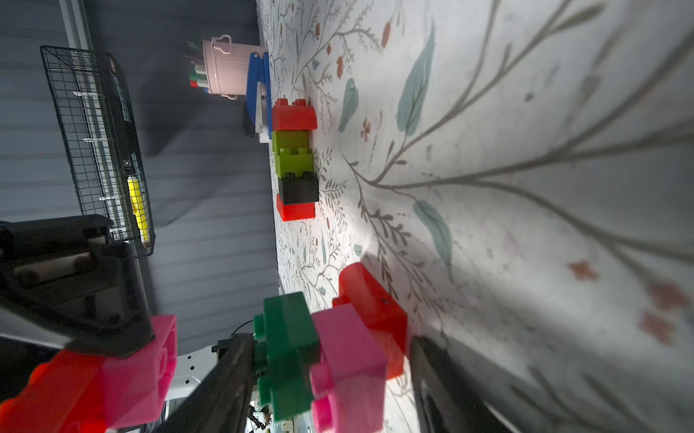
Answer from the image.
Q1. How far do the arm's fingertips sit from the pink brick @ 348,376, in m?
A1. 0.017 metres

